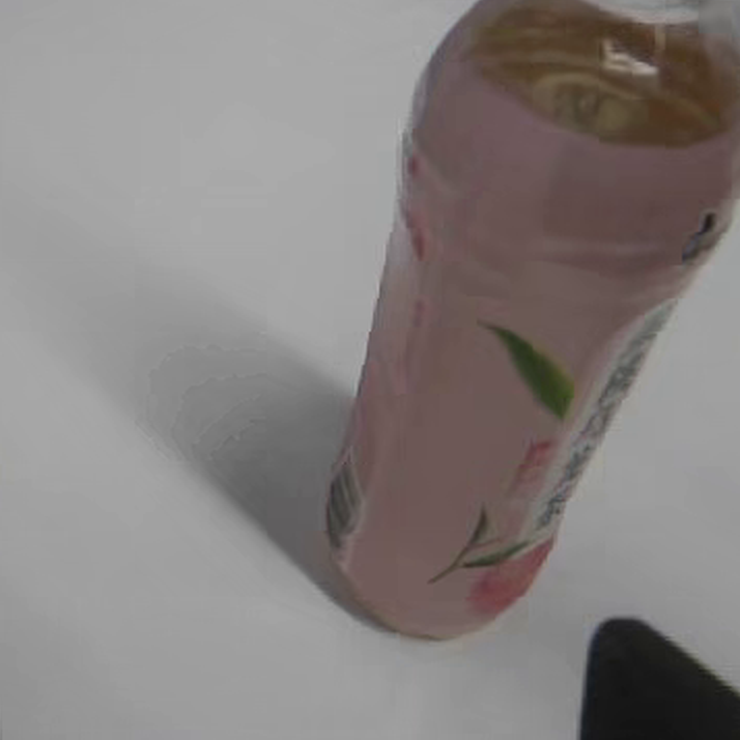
The bottle is located 4.0 inches from the end effector's fingertips.
